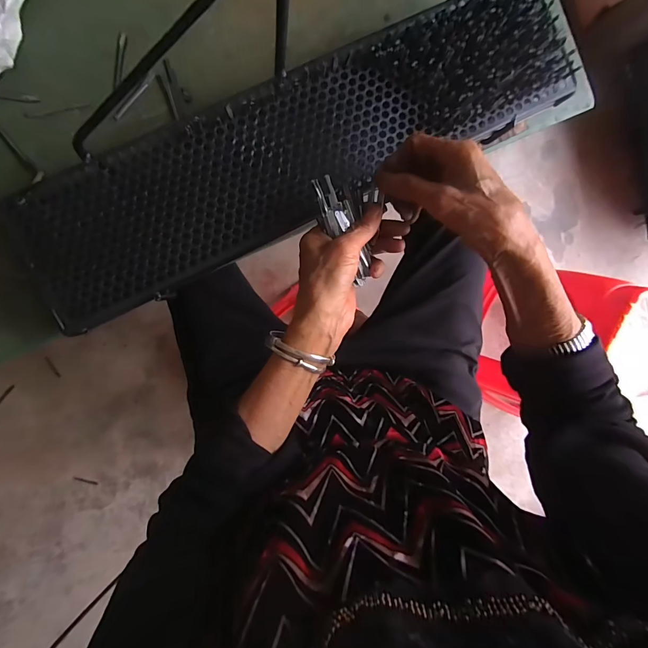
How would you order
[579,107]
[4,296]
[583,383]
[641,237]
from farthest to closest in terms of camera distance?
[641,237], [579,107], [4,296], [583,383]

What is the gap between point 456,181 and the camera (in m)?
0.281

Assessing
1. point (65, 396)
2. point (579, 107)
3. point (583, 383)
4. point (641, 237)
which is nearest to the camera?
point (583, 383)

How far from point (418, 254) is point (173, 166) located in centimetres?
35.0

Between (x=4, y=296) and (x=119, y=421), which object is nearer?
(x=4, y=296)

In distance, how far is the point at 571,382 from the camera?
0.335 m

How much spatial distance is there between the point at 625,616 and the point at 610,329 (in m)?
0.631

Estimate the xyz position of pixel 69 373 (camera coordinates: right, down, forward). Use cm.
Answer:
(-69.9, 13.1, 94.9)

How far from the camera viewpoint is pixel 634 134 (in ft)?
3.604

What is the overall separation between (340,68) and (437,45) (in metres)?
0.098

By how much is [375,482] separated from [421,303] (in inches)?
10.60

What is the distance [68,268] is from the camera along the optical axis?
334mm

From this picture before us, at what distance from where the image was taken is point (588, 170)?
4.234 ft

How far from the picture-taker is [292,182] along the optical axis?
0.350m

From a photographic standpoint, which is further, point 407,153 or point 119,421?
point 119,421

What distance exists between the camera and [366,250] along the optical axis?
33.5 cm

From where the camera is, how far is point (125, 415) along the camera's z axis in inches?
39.77

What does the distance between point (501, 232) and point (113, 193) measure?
0.354 meters

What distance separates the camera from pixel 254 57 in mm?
384

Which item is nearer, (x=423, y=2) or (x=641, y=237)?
(x=423, y=2)

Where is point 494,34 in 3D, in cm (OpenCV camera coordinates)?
(17.3, -29.6, 33.8)

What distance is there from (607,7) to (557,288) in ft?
4.240

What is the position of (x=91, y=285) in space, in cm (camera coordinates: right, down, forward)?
(-23.3, -4.0, 33.7)
